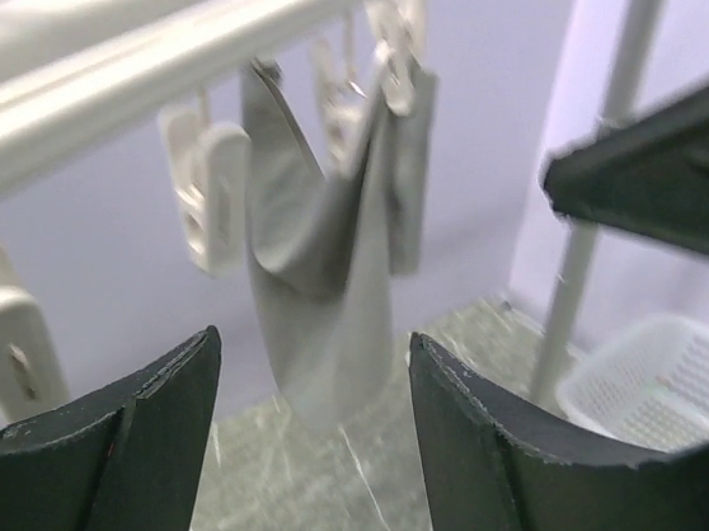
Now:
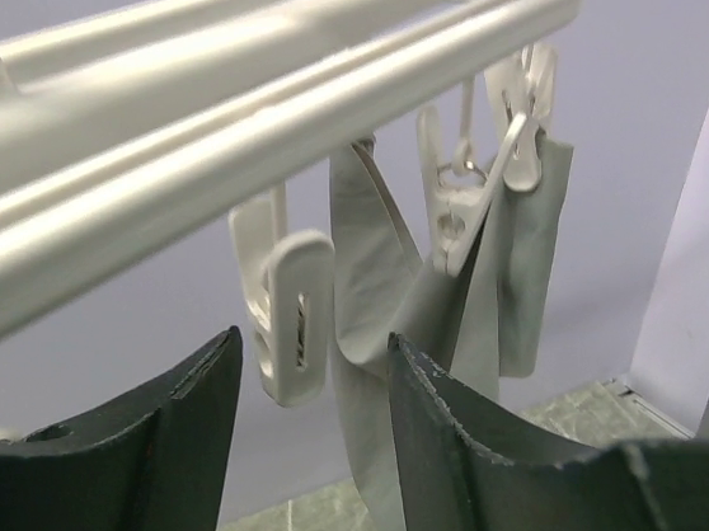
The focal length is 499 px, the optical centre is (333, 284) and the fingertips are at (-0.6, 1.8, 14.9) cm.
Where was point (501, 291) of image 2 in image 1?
[388, 200]
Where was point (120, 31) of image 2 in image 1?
out of view
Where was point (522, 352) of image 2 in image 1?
[407, 251]
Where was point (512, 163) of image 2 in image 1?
[392, 88]
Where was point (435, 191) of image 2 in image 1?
[326, 107]
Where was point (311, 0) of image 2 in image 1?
out of view
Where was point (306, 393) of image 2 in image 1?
[229, 266]
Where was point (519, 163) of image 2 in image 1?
[398, 89]
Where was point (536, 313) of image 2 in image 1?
[417, 215]
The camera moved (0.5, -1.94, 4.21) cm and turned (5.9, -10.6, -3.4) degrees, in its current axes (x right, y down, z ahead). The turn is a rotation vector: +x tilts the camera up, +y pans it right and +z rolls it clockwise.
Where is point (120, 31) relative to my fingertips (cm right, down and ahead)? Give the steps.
Match in image 1: out of view, so can't triangulate
Estimated depth ≈ 13.1 cm
Right of the camera = (x − centre x) × depth ÷ focal length = (120 − 333) × 13.1 ÷ 499 = -5.6 cm
Down from the camera = (y − centre y) × depth ÷ focal length = (31 − 284) × 13.1 ÷ 499 = -6.6 cm
From the fingertips = (right, down, depth) − fingertips = (-5.6, -6.6, 13.1) − (-0.6, 1.8, 14.9) = (-5.0, -8.4, -1.8) cm
If I closed now, would that point be between the fingertips? no
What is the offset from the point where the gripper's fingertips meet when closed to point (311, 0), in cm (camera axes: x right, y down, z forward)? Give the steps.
Match in image 1: out of view, so can't triangulate
Estimated depth ≈ 16.0 cm
Right of the camera = (x − centre x) × depth ÷ focal length = (311 − 333) × 16.0 ÷ 499 = -0.7 cm
Down from the camera = (y − centre y) × depth ÷ focal length = (0 − 284) × 16.0 ÷ 499 = -9.1 cm
From the fingertips = (right, down, depth) − fingertips = (-0.7, -9.1, 16.0) − (-0.6, 1.8, 14.9) = (-0.1, -10.9, 1.1) cm
If I closed now, would that point be between the fingertips? no
